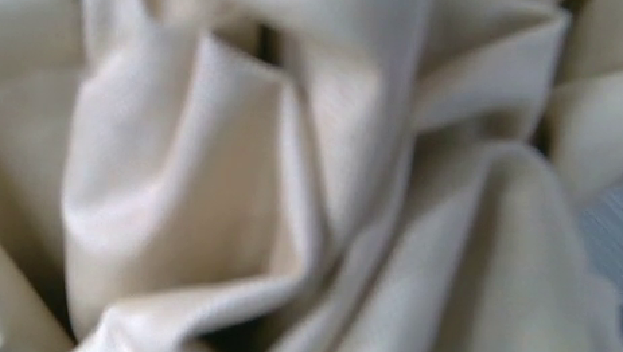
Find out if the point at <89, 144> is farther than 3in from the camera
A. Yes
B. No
B.
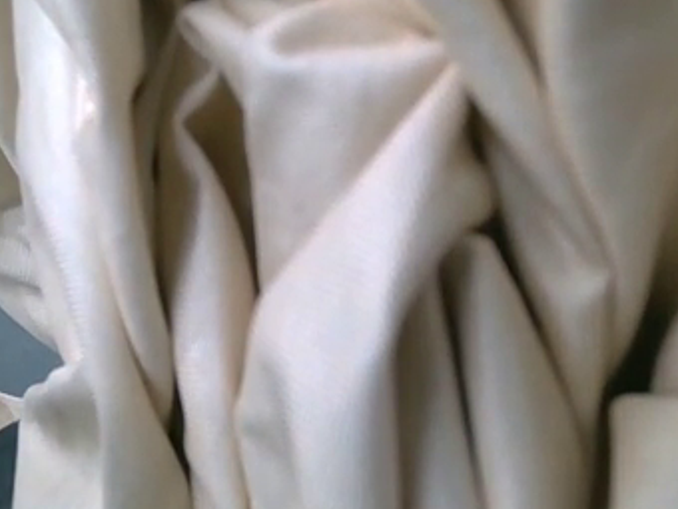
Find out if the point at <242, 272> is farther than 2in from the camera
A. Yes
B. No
A.
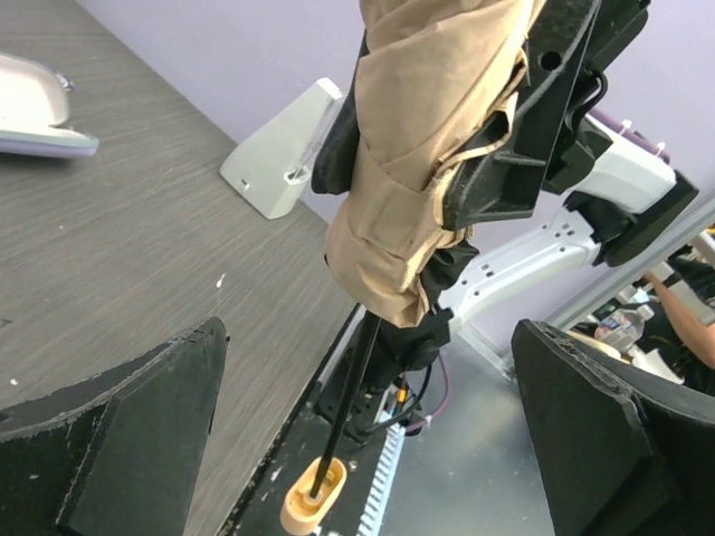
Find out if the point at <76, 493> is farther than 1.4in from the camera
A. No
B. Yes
B.
